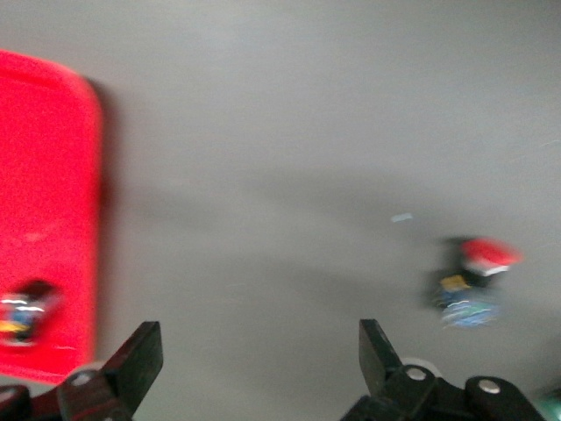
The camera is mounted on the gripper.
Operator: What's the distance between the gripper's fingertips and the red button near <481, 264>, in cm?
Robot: about 23.4 cm
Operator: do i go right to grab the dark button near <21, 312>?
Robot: no
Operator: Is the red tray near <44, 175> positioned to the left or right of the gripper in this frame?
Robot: left
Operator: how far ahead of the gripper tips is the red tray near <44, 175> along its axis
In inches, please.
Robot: about 6.5 in
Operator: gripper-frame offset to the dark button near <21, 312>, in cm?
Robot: left: 25.8 cm, then down: 5.4 cm, then forward: 17.6 cm
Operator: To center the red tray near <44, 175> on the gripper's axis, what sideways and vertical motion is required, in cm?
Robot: left: 21.9 cm, then up: 8.5 cm
